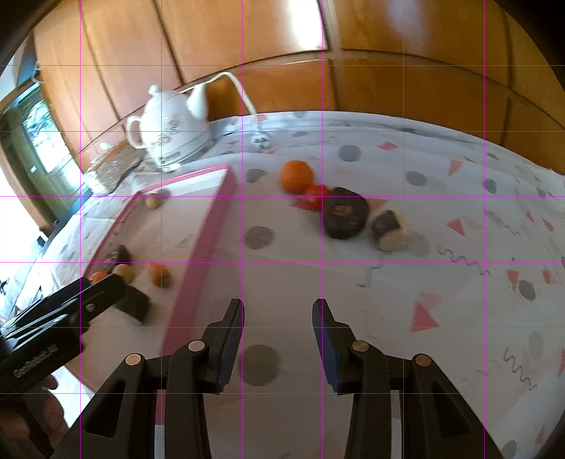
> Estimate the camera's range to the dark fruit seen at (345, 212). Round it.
Estimated at 19 cm.
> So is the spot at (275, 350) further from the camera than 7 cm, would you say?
yes
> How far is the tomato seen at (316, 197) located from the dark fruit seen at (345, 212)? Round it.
Straight line: 4 cm.
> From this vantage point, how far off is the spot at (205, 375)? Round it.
Roughly 6 cm.
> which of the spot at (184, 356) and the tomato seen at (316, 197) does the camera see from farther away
That would be the tomato seen at (316, 197).
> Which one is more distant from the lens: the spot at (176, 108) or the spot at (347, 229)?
The spot at (176, 108).
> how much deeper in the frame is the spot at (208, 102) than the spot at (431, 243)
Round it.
It's 27 cm farther away.
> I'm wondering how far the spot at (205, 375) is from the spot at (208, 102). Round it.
About 57 cm.
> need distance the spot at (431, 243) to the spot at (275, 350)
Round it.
The distance is about 17 cm.
